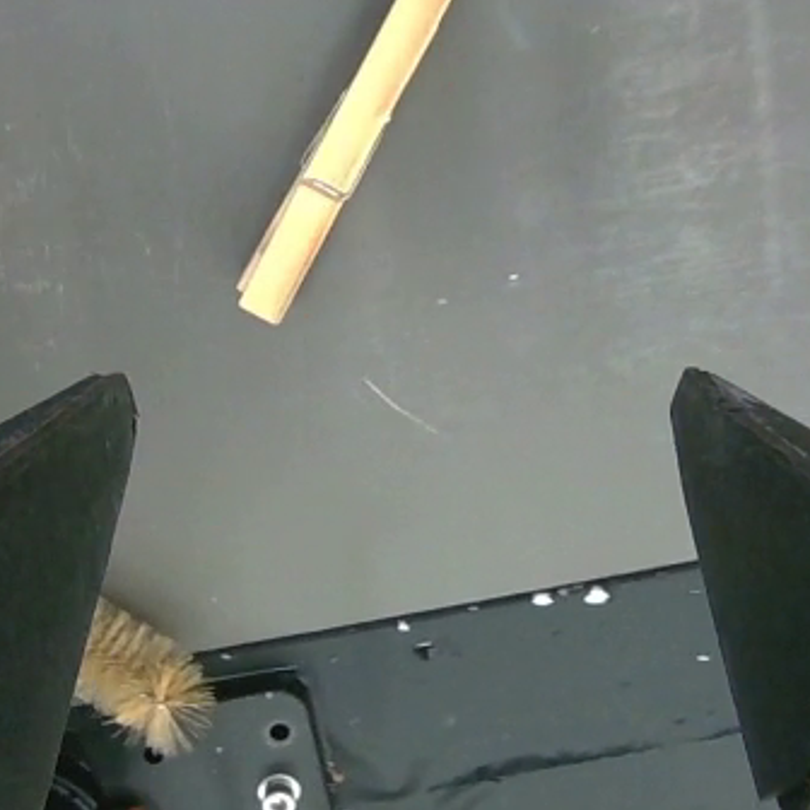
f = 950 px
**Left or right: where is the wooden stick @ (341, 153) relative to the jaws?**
Left!

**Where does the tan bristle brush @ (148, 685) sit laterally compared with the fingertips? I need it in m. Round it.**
Estimate: 0.08 m left.

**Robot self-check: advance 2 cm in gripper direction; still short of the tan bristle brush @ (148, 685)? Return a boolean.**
false

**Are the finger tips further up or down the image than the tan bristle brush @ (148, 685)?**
The finger tips are further up in the image.

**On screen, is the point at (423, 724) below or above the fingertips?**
The point at (423, 724) appears below the fingertips in the picture.

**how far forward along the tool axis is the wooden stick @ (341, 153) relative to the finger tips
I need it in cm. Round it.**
The wooden stick @ (341, 153) is 10 cm ahead.

